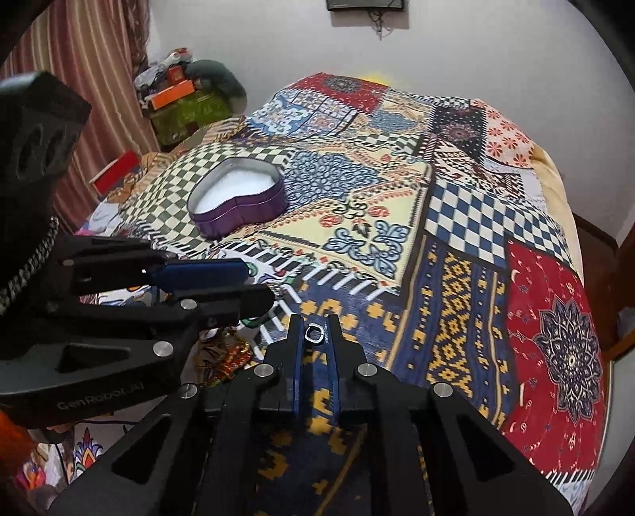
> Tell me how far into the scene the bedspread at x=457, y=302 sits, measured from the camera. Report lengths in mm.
140 millimeters
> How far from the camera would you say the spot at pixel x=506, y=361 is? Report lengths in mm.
108 millimeters
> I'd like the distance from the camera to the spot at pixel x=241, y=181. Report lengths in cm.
24.8 centimeters
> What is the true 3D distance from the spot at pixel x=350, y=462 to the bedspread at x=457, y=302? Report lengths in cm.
12.0 centimeters
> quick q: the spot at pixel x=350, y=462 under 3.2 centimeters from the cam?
no
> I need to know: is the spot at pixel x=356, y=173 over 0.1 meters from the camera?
yes
